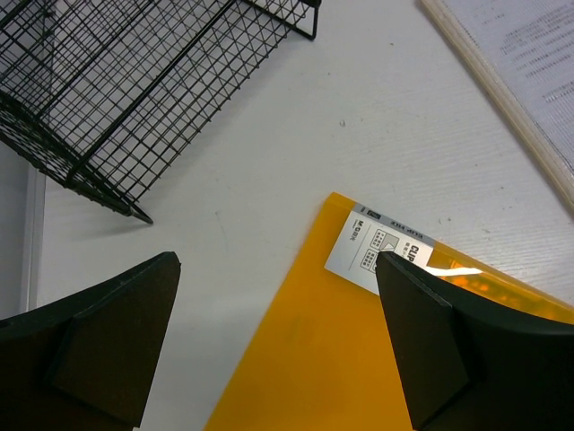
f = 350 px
| tool tip to the white label located at [369, 233] | 147 mm. |
